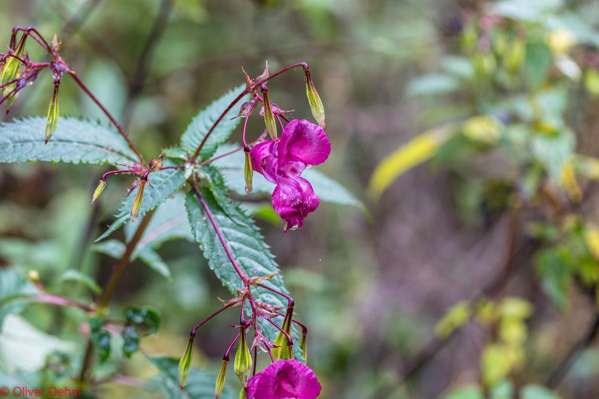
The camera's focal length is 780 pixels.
How long is it, the magenta flower at (290, 168), in cm? Round it. 4 cm.
Tell me how far into the scene the pink flower petal at (294, 200) sits, measured from the camera. I need it in cm. Round it. 26 cm.
Compare the depth of the plant stem at (112, 288) and the green leaf at (241, 251). Which is farther? The plant stem.
